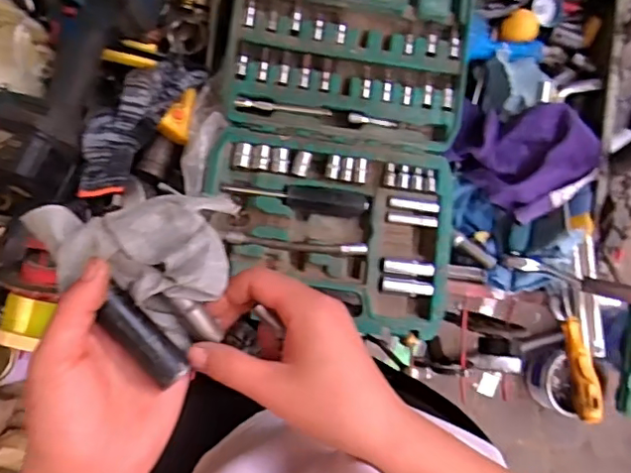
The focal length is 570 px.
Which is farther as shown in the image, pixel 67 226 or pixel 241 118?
pixel 241 118

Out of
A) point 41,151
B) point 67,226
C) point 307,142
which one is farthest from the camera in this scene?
point 307,142

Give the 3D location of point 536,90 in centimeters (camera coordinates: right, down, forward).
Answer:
(24.0, -15.8, 63.2)

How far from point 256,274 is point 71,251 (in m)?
0.105

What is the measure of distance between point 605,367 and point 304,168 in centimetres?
100.6

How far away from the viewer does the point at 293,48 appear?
59.4 cm

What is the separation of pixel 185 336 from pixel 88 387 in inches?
2.73

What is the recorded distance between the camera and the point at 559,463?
1.363m

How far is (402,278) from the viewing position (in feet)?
1.904

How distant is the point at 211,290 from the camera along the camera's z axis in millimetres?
323

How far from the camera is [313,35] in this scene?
23.50 inches

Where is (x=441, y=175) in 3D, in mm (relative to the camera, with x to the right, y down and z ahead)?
(129, -63, 588)

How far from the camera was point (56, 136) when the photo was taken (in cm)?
52.2

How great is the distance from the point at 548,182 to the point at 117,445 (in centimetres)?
48.2

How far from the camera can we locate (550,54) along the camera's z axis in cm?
65.6

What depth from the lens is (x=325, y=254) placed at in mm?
571

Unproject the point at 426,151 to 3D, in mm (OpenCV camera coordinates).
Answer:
(113, -87, 588)

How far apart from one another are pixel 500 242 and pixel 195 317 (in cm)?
41.0

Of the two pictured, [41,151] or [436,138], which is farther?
[436,138]

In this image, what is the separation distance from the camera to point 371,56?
602 millimetres

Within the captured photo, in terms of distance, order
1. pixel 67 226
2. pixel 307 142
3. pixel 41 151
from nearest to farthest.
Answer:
pixel 67 226 < pixel 41 151 < pixel 307 142

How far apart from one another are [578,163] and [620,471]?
1120mm

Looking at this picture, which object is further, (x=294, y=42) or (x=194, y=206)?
(x=294, y=42)
